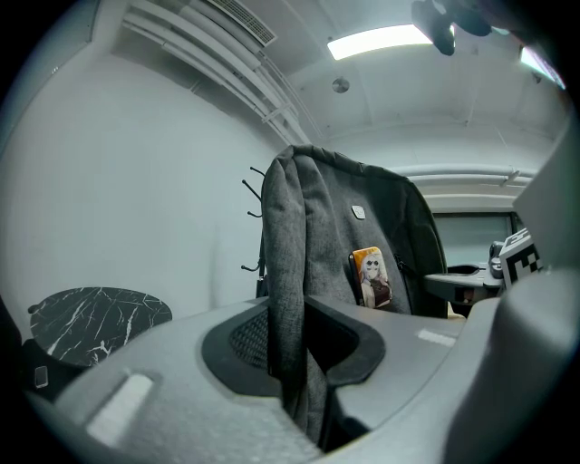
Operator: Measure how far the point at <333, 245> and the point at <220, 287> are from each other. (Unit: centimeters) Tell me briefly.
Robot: My estimate is 143.5 centimetres.
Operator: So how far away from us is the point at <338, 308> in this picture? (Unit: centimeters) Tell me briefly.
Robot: Maybe 7.7 centimetres.
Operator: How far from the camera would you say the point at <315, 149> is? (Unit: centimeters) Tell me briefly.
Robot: 16.9 centimetres from the camera.
